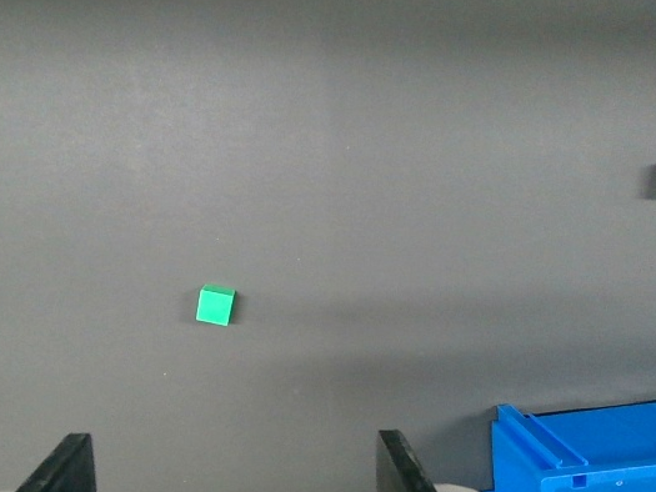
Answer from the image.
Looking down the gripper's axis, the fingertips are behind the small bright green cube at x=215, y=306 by 40.1 centimetres.
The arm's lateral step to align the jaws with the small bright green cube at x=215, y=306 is 5.1 centimetres left.
